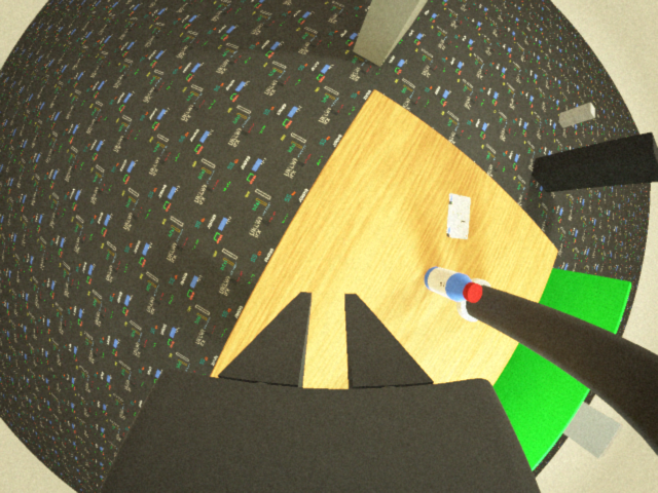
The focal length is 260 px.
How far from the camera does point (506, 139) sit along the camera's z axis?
139.3 cm

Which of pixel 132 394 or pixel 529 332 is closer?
pixel 529 332

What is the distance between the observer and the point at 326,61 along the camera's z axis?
1211mm

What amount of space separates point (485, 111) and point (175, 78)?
1.941 meters

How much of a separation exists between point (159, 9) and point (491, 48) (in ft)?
8.183

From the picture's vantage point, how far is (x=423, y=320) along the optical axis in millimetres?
478

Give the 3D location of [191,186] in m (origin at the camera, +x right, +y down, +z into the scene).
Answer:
(-0.691, -0.303, 1.171)

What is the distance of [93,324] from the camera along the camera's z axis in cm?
111.9

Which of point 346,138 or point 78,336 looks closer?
point 346,138

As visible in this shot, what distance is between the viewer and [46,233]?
1.024 meters

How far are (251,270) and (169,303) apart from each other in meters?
0.507

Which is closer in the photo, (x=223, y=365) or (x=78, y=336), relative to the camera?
(x=223, y=365)

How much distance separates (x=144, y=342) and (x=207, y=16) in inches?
80.54

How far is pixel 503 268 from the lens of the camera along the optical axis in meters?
0.499

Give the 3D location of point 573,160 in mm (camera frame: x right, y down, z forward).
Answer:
(1524, -536, 1063)

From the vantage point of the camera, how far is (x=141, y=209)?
1.137 metres

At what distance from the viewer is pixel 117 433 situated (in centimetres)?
116.4
